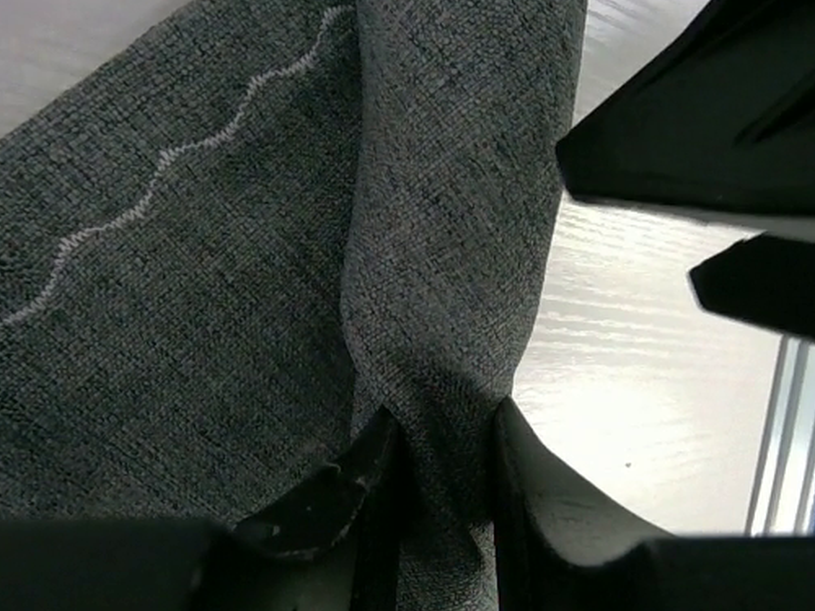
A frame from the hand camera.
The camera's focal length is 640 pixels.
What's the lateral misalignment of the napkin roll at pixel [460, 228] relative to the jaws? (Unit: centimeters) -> 0.4 cm right.
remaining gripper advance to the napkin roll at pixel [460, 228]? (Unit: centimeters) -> Approx. 1.4 cm.
